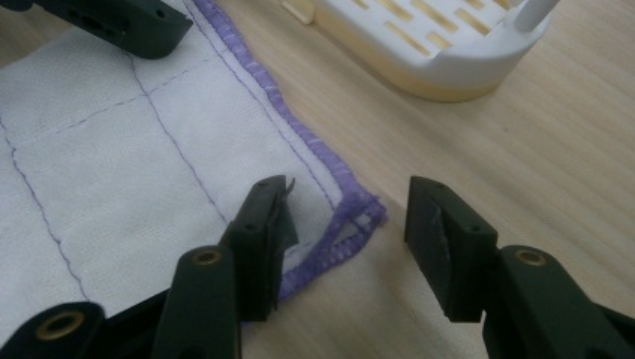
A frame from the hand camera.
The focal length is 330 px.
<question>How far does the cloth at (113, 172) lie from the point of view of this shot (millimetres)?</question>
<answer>119</answer>
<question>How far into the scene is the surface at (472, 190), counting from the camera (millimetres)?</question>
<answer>119</answer>
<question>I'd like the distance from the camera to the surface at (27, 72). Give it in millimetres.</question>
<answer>132</answer>
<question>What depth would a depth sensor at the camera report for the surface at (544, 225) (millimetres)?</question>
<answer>115</answer>
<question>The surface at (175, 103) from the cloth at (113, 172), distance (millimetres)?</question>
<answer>35</answer>
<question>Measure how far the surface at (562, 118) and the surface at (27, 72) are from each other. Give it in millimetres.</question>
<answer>218</answer>
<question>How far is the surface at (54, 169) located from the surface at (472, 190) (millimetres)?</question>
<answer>154</answer>
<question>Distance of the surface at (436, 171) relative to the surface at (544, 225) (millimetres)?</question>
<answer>42</answer>
